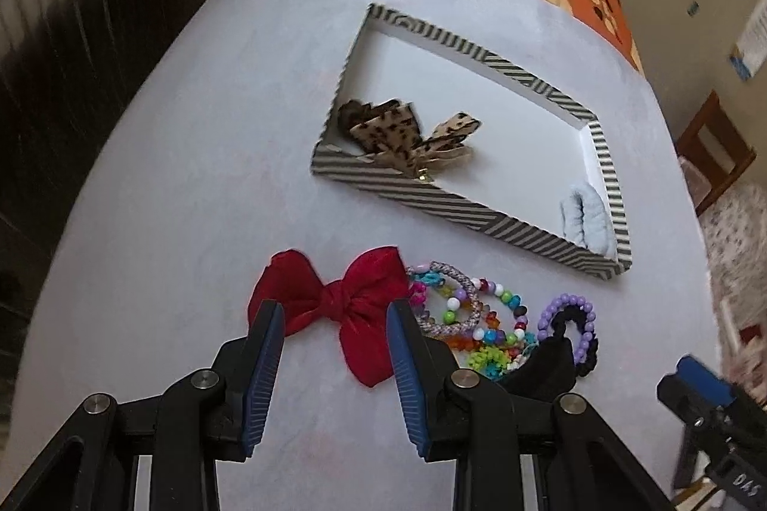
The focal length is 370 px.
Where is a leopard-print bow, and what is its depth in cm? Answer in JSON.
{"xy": [387, 131], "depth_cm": 23.6}
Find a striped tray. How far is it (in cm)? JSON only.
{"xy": [331, 161], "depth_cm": 25.8}
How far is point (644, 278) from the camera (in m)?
0.332
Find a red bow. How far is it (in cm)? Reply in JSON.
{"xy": [358, 300], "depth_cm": 22.0}
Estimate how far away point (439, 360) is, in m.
0.085
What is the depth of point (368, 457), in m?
0.194
